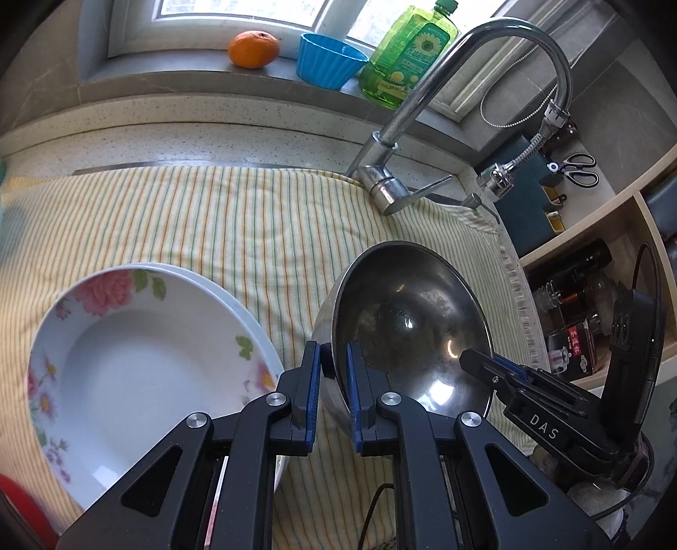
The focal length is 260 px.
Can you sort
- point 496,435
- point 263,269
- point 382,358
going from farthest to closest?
1. point 263,269
2. point 382,358
3. point 496,435

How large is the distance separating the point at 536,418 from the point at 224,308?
187mm

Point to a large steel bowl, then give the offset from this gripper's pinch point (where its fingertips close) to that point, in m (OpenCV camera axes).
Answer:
(406, 321), offset (0.053, -0.005, 0.052)

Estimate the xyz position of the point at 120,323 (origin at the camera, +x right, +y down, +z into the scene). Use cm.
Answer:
(-13.7, 2.7, 12.4)

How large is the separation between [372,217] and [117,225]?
280 mm

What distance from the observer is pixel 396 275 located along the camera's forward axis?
0.179 metres

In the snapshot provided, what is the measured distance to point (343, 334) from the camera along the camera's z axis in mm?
154

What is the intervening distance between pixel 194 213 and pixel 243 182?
2.63 inches

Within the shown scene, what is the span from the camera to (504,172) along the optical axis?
29.5 cm

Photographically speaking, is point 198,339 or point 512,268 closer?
point 198,339

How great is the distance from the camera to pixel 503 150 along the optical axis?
0.467 meters

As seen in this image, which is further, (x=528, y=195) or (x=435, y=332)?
(x=528, y=195)

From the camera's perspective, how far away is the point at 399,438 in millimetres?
61

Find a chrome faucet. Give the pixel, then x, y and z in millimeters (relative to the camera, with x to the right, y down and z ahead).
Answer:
(423, 93), at (92, -192, 204)

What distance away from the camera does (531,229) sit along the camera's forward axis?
0.426 meters

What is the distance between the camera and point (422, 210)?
359 millimetres

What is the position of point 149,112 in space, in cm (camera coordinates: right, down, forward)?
(-27.1, -24.7, 24.8)

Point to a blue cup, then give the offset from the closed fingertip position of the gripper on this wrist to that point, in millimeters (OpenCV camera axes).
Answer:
(330, 61), offset (-4, -340, 135)

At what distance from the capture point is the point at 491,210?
0.473 metres

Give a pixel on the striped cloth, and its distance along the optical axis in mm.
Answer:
[211,219], 220 mm

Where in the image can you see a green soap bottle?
(406, 50)

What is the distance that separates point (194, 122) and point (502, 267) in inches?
23.23
